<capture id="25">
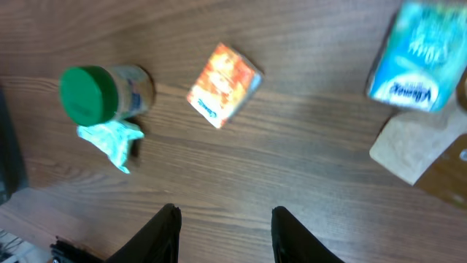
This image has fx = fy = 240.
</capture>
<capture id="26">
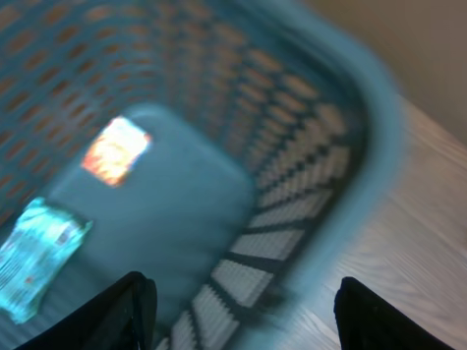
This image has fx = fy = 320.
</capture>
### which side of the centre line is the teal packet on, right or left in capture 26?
Left

